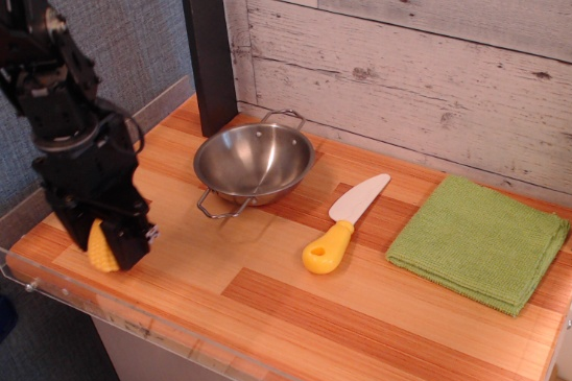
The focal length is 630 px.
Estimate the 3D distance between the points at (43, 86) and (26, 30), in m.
0.060
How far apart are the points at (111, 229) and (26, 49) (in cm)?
12.9
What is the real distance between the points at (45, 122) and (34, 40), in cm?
7.0
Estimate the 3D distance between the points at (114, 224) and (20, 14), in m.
0.146
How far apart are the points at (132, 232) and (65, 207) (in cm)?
5.7
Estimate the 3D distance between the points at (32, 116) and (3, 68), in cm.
3.0
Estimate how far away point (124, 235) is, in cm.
42.0
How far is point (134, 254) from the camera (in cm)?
44.9
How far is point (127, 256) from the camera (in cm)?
43.3
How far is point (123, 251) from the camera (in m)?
0.428
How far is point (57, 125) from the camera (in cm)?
37.3
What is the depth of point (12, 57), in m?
0.327
